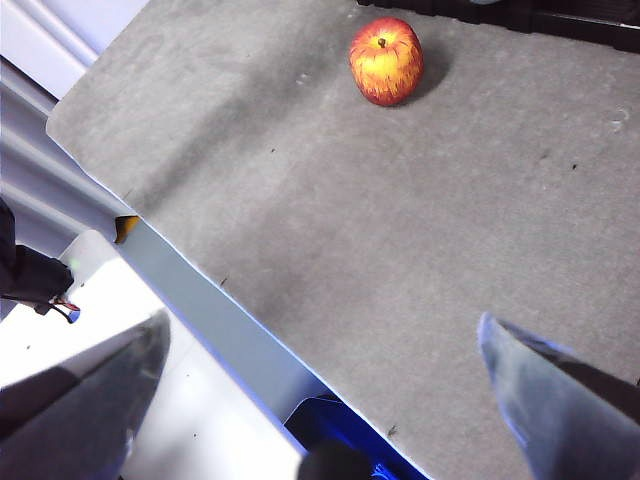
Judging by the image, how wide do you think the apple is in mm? 65mm.
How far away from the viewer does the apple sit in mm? 408mm.
